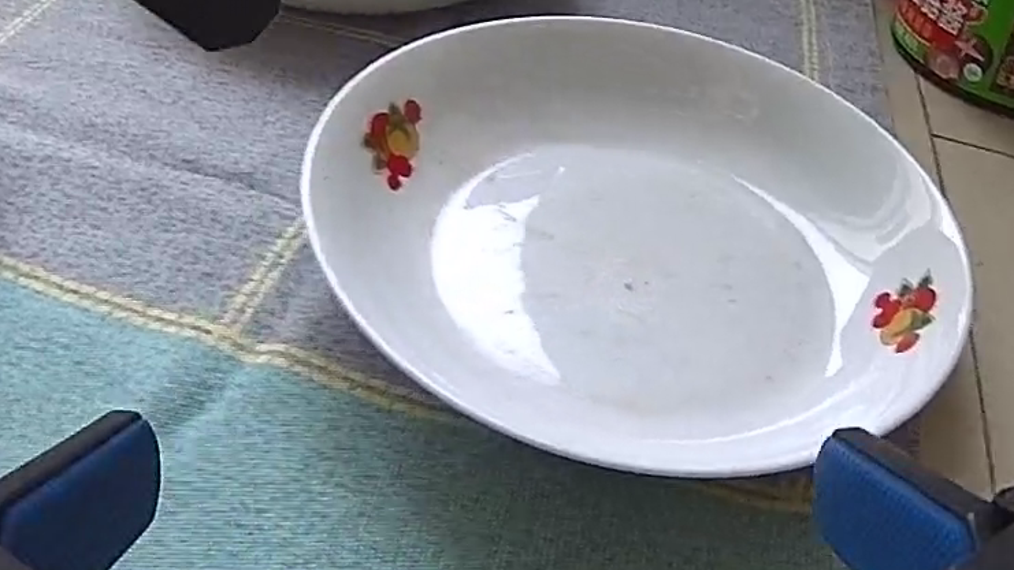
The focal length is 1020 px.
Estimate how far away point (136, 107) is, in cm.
32.5
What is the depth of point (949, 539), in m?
0.09
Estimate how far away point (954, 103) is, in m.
0.39
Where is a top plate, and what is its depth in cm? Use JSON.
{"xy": [643, 249], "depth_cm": 28.8}
